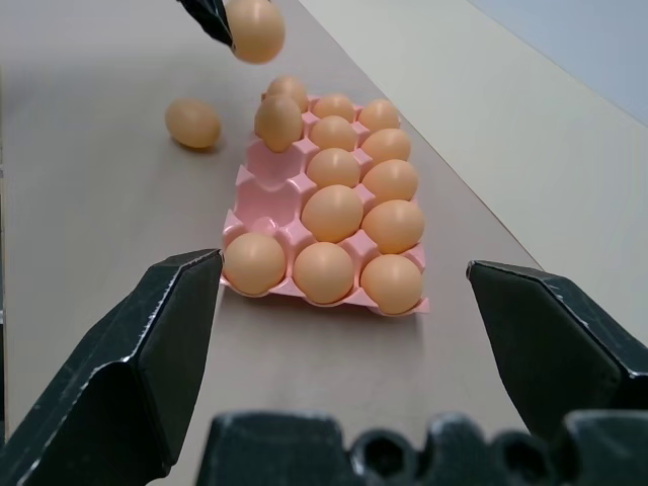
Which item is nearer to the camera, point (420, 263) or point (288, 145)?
point (420, 263)

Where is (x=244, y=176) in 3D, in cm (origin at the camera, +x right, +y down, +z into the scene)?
(-5.4, -4.5, 28.1)

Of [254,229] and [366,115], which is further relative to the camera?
[366,115]

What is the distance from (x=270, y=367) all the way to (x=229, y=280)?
0.054m

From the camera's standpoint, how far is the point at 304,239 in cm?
25.6

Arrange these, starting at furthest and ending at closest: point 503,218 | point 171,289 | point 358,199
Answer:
point 503,218 > point 358,199 > point 171,289

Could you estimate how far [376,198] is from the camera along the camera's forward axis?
304 millimetres

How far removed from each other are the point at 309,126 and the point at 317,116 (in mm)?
13

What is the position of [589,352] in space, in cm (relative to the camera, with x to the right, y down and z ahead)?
(4.2, 1.8, 6.3)

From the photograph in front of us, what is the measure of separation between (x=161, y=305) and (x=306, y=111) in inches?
12.99

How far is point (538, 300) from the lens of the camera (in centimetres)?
7.5

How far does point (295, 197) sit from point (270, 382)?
0.127 meters

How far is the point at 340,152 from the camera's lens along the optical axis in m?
0.300

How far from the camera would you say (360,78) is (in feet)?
1.605

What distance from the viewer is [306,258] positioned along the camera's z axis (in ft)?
0.775

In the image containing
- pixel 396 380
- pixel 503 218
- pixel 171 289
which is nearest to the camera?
pixel 171 289

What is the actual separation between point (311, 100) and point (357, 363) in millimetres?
252

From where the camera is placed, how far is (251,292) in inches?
9.05

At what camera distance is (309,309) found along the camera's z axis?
0.844 ft

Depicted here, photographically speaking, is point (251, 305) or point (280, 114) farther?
point (280, 114)

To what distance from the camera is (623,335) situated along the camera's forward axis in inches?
2.47

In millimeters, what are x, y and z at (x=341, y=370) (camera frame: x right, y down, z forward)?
(12, 74, 230)
